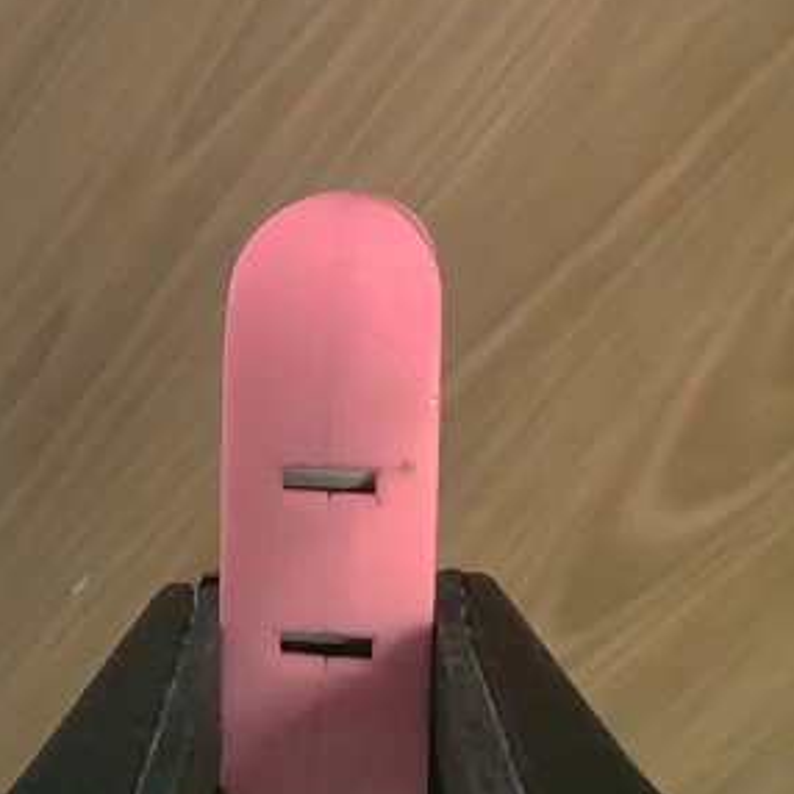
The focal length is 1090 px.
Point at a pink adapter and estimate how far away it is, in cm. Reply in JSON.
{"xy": [331, 342], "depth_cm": 8.3}
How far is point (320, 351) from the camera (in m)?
0.083
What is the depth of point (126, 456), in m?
0.301
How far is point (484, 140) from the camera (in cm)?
27.0
